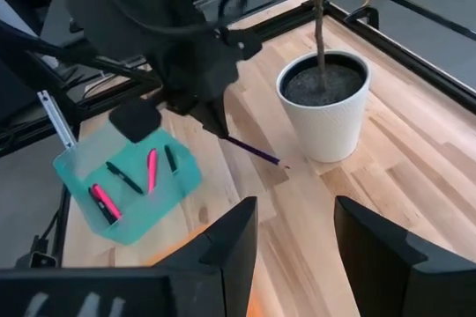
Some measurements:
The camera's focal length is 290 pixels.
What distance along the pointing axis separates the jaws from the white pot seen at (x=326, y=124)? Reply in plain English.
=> Only counting the approach direction, the white pot seen at (x=326, y=124) is forward of the fingertip plane by 28.3 centimeters.
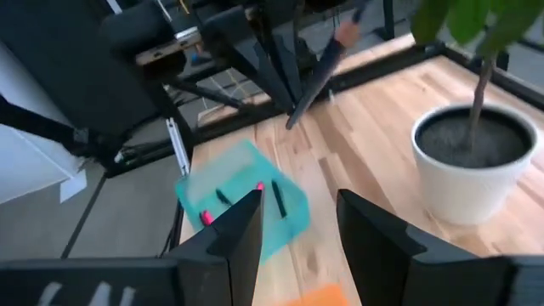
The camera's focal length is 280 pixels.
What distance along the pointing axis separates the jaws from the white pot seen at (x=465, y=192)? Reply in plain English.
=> Only counting the approach direction, the white pot seen at (x=465, y=192) is forward of the fingertip plane by 20.1 centimeters.
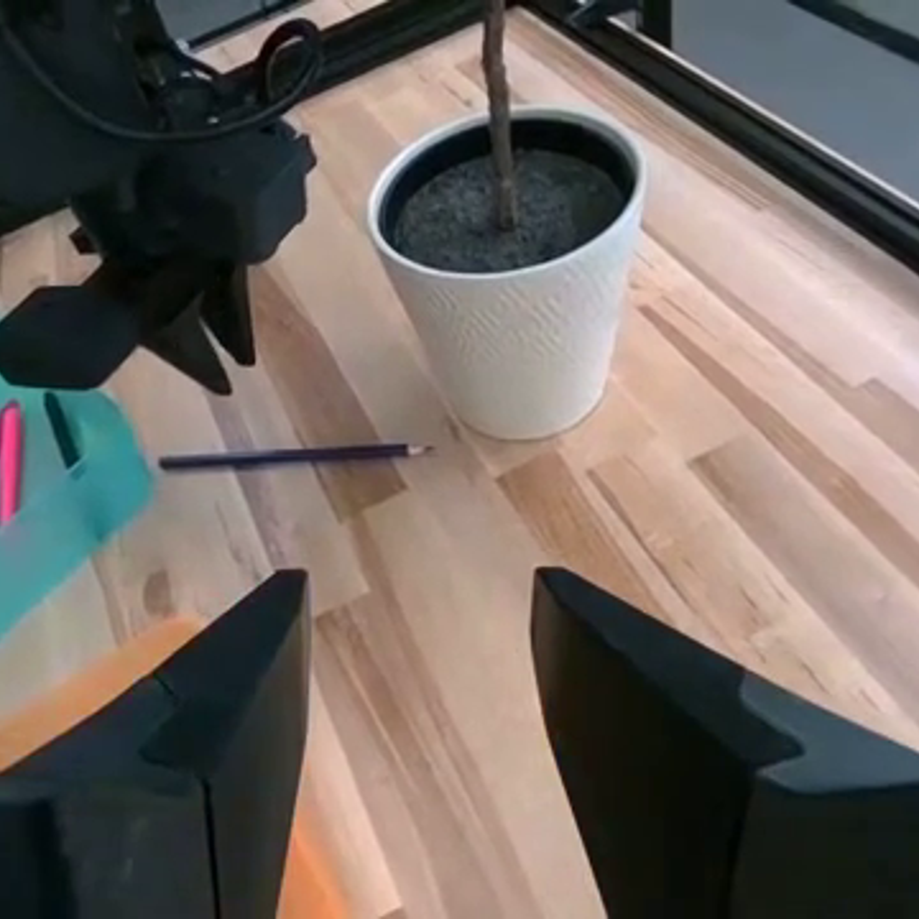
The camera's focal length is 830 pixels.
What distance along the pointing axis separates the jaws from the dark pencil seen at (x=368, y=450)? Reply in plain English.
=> Only counting the approach direction, the dark pencil seen at (x=368, y=450) is forward of the fingertip plane by 36.8 centimeters.
